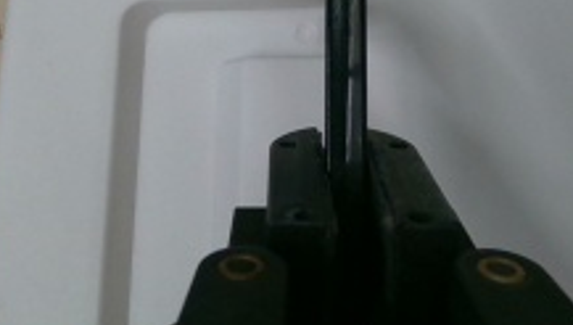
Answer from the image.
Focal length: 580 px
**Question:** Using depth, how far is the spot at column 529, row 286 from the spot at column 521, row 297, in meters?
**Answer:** 0.002 meters

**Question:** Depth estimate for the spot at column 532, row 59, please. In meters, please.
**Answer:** 0.110 meters

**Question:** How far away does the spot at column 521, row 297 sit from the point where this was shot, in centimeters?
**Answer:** 6.3 centimeters

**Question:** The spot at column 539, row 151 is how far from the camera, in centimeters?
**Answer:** 10.8 centimeters

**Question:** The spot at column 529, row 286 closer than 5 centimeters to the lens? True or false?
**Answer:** false

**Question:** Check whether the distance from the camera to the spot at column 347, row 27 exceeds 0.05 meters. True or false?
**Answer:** true

